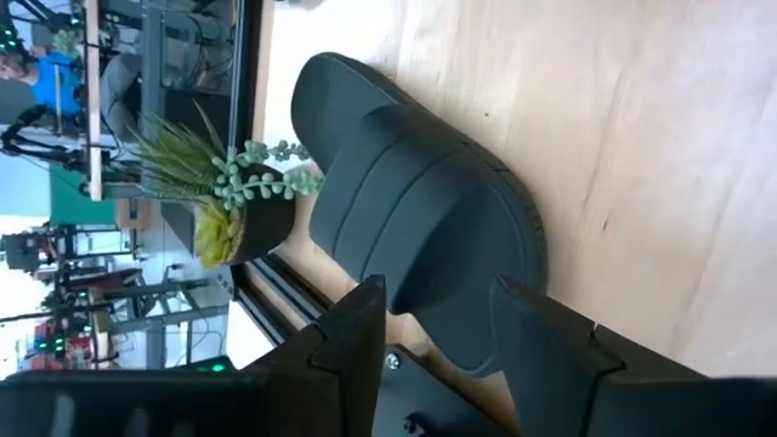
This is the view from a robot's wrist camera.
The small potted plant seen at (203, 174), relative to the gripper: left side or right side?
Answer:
left
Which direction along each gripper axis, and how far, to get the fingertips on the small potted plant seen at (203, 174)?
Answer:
left 17.8 cm, down 2.3 cm, forward 24.2 cm
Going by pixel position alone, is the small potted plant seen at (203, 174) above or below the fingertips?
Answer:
above
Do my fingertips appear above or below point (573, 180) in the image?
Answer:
below
